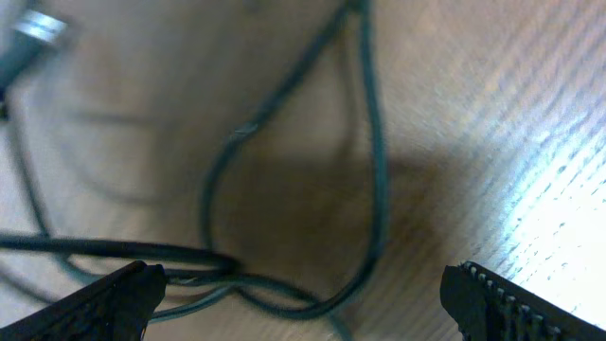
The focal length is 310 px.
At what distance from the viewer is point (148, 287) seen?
8.4 centimetres

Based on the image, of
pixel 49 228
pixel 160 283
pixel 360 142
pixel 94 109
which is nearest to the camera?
pixel 160 283

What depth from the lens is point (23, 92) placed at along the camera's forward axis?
180 mm

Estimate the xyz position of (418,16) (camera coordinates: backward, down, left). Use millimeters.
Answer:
(-106, -54, -40)

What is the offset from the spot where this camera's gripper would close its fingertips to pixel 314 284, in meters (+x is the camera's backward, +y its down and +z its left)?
(-0.035, 0.015, -0.005)

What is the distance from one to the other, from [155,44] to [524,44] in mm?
149

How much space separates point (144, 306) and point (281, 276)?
0.207 ft

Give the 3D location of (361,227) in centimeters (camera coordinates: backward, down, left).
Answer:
(-12.1, 2.2, -2.2)

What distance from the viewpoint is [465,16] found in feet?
0.332

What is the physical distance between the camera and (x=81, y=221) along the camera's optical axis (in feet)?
0.577

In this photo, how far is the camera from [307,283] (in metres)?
0.132

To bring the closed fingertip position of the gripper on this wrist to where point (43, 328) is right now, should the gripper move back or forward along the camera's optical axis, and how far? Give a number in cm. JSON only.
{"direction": "back", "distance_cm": 3.7}

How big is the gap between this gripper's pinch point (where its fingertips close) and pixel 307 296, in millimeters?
43

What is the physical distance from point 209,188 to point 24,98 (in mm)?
138

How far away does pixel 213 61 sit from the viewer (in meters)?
0.135

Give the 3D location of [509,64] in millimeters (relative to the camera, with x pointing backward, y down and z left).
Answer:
(-98, -34, -66)

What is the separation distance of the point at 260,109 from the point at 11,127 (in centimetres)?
17.2

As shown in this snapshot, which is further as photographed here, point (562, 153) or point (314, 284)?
point (314, 284)

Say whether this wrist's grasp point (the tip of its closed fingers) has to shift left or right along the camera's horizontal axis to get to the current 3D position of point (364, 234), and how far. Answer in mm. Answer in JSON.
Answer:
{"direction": "right", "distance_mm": 24}

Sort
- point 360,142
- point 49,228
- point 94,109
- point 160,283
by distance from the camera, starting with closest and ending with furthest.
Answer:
point 160,283
point 360,142
point 94,109
point 49,228

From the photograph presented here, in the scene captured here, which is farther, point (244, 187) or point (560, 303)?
point (244, 187)

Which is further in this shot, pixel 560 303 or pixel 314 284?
pixel 314 284

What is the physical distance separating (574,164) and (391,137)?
0.186 feet

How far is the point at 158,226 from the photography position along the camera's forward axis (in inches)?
6.17

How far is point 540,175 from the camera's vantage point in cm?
9.9

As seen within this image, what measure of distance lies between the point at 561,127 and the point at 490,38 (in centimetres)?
3.6

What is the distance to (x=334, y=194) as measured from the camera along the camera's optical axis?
4.85 inches
